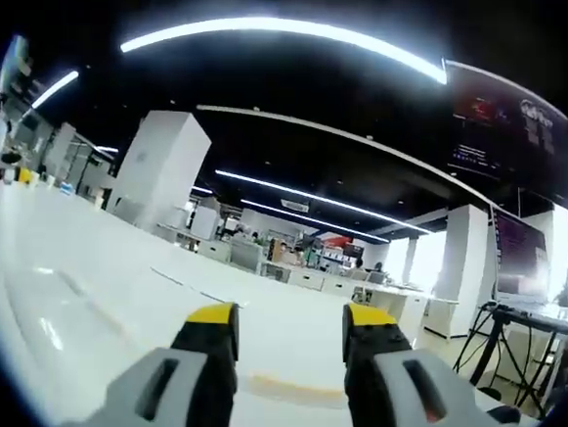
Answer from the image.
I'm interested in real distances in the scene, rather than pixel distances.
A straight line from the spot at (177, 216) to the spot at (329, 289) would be two hundred twenty-seven centimetres long.
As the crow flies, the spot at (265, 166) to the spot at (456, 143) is three hundred seventy-five centimetres.
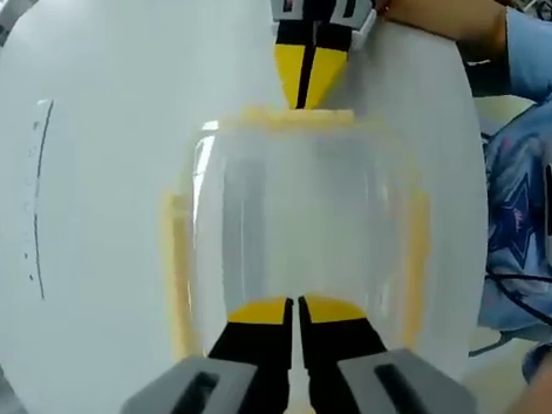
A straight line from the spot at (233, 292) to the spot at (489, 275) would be thirty-three centimetres long.
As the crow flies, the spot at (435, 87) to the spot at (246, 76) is twenty centimetres.
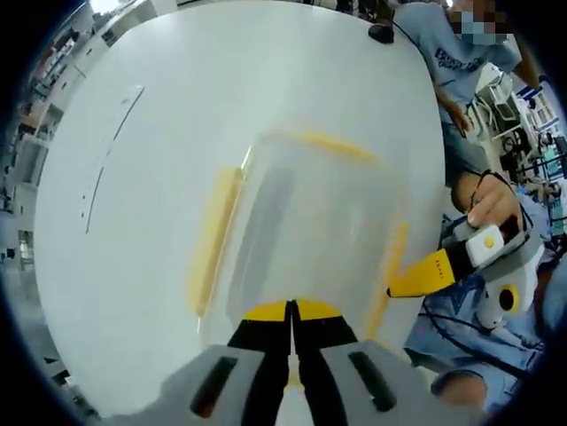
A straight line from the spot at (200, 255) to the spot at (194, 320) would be nine centimetres long.
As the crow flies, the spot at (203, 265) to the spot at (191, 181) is eleven centimetres.
